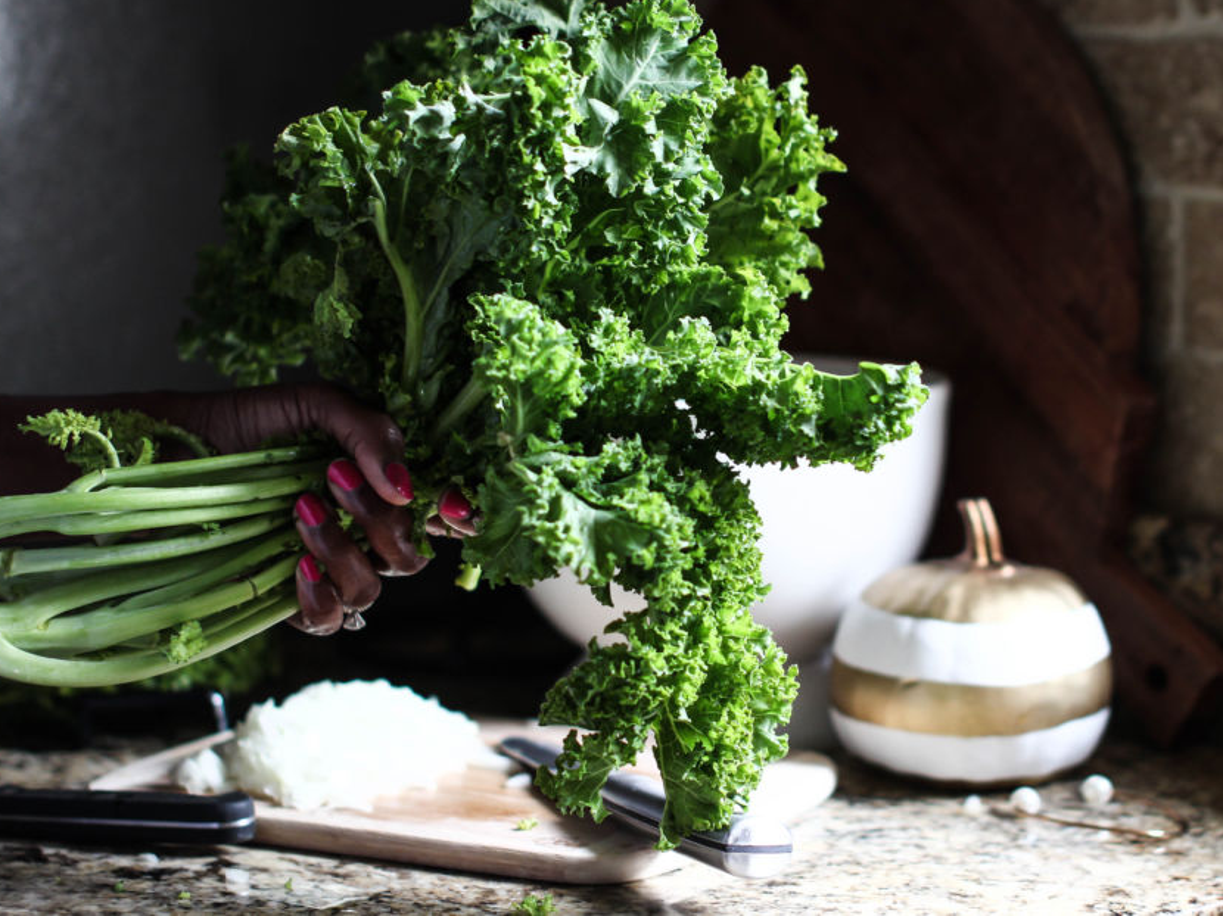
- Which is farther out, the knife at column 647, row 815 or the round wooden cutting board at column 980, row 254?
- The round wooden cutting board.
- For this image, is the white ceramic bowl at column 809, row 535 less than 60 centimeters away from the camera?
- Nope.
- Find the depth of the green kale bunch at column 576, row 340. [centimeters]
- 97.5 centimeters.
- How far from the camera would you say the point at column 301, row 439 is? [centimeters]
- 106.1 centimeters.
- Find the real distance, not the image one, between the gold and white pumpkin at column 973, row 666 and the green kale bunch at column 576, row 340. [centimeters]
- 30.8 centimeters.
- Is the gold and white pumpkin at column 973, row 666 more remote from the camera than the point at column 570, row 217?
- Yep.
